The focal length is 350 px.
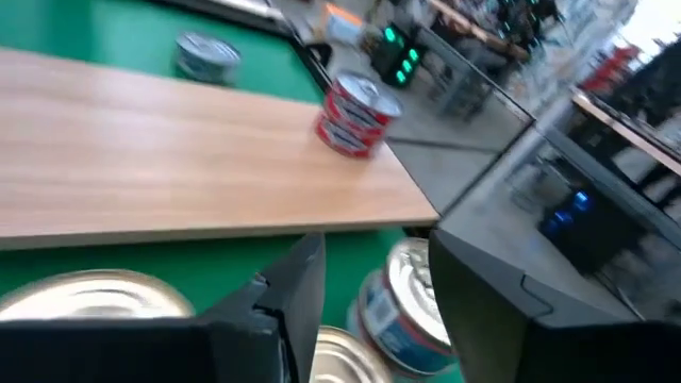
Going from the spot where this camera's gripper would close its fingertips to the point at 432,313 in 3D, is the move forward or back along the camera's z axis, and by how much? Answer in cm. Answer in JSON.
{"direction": "forward", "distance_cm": 11.0}

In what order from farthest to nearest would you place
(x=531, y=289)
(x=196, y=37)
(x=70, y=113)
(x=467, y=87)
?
(x=467, y=87) → (x=196, y=37) → (x=70, y=113) → (x=531, y=289)

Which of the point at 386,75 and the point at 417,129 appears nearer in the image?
the point at 417,129

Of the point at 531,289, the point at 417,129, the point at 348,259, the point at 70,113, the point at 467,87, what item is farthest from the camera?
the point at 467,87

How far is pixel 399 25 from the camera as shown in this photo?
3641 millimetres

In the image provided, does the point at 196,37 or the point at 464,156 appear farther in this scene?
the point at 464,156

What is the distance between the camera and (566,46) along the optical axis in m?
3.665

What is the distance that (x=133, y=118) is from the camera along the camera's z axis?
286mm

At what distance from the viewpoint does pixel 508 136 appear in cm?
397.3

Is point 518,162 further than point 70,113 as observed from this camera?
Yes

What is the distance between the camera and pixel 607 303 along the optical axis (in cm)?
221.7

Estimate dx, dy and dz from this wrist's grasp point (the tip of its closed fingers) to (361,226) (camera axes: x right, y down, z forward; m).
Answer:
(0.010, 0.015, 0.216)

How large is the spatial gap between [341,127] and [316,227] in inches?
4.96

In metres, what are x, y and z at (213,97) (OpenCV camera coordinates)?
(-0.131, -0.097, 0.359)

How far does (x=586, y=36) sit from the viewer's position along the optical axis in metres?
3.534

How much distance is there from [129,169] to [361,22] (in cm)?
395.7

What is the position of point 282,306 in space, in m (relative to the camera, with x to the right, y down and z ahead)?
(-0.010, 0.021, 0.062)

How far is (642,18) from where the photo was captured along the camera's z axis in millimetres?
3169

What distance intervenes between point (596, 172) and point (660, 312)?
1.036 m

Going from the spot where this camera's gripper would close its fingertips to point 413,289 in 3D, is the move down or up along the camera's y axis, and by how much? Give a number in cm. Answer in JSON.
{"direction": "down", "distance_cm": 4.7}

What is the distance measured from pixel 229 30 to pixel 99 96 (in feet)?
1.331

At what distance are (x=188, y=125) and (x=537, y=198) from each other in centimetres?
324.1

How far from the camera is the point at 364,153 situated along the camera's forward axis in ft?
1.283

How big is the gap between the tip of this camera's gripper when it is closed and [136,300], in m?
0.125

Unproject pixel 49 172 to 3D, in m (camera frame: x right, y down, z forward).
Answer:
(-0.185, -0.011, 0.219)

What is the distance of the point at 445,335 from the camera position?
0.209m

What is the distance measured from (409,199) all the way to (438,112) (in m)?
3.368
